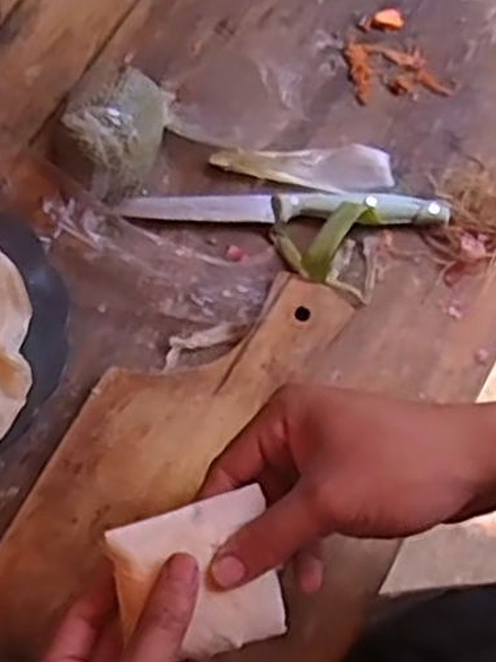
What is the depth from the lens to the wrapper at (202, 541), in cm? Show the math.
Edge pixels: (119, 618), (277, 572)
Physical size across the line of sight ≈ 7.6 cm
Size in pixels = √((277 − 119)² + (618 − 572)²) = 165 px
Focal length ≈ 890 px
Distance = focal length × physical size ÷ size in pixels = 890 × 7.6 ÷ 165 = 41.0 cm
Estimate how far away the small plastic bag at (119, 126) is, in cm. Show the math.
Edge pixels: (151, 79), (76, 181)
Physical size across the line of sight ≈ 8.1 cm
Size in pixels = √((151 − 76)² + (181 − 79)²) = 127 px
Distance = focal length × physical size ÷ size in pixels = 890 × 8.1 ÷ 127 = 56.8 cm
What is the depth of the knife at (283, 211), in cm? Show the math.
Edge pixels: (117, 206), (451, 211)
Physical size across the line of sight ≈ 21.9 cm
Size in pixels = √((451 − 117)² + (211 − 206)²) = 334 px
Distance = focal length × physical size ÷ size in pixels = 890 × 21.9 ÷ 334 = 58.4 cm
